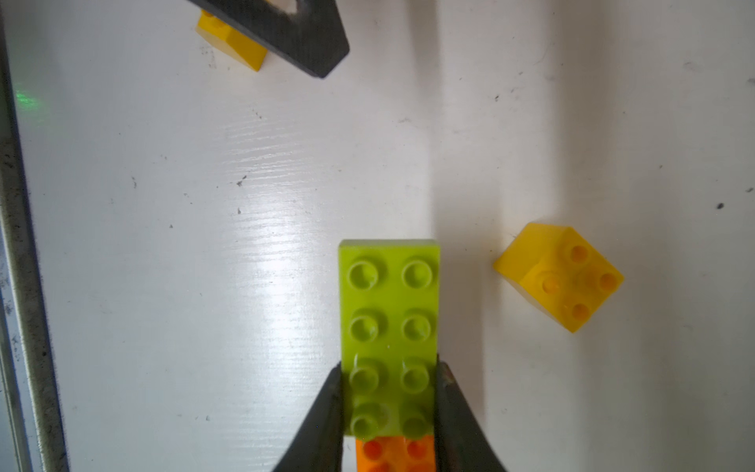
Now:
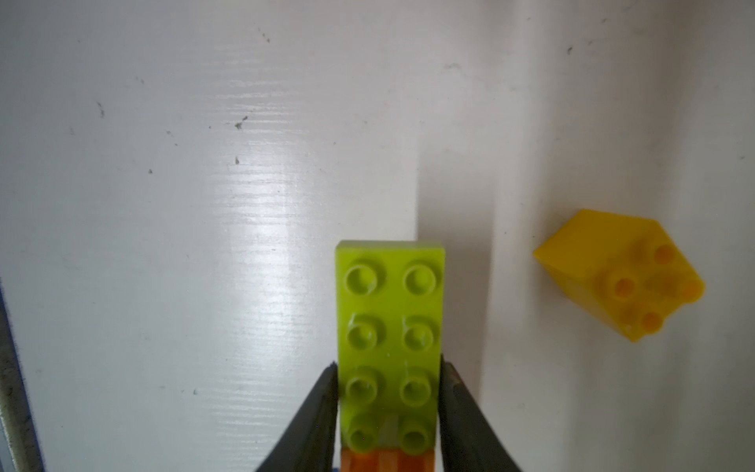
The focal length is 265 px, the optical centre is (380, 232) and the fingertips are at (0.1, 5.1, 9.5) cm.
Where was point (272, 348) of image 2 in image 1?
[273, 371]
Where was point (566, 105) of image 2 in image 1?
[500, 140]
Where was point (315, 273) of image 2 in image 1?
[307, 300]
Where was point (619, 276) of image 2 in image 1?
[551, 275]
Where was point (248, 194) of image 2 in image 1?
[249, 237]
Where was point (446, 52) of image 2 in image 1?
[398, 109]
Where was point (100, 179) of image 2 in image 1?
[132, 237]
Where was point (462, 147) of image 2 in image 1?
[420, 182]
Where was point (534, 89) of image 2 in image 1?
[472, 130]
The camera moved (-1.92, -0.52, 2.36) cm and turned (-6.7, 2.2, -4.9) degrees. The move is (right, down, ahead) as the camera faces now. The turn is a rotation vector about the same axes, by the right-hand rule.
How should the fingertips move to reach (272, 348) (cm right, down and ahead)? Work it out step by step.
Same point in image 1: (273, 371)
Lens distortion: small, but non-square pixels can throw off triangulation
Depth ≈ 14.7 cm
Right of the camera ≈ -6.0 cm
Down from the camera ≈ 6.0 cm
From the fingertips = (right, down, depth) − fingertips = (-6.0, 6.0, 14.7) − (0.1, 5.1, 9.5) = (-6.1, 0.9, 5.2) cm
If I closed now, would that point be between the fingertips? no
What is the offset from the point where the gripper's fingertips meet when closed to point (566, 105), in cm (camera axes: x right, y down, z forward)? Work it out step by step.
Same point in image 1: (500, 140)
Lens distortion: small
With the camera's turn undone = (500, 140) rotated by (6.7, -2.2, 4.9) degrees = (502, 116)
Parallax in x = 502 − 566 = -64 px
Pixels from centre = 502 − 380 = 122 px
Depth = (focal length × move right − pixels from centre × move ahead) / parallax = (265 × (-1.92) − 122 × 2.36) / (-64) = (-508.8 − 287.92) / (-64) = -796.72 / (-64) = 12.4 cm
Right of the camera ≈ 8.6 cm
Down from the camera ≈ -5.6 cm
From the fingertips = (right, down, depth) − fingertips = (8.6, -5.6, 12.4) − (0.1, 5.1, 9.5) = (8.5, -10.7, 2.9) cm
If I closed now, would that point be between the fingertips? no
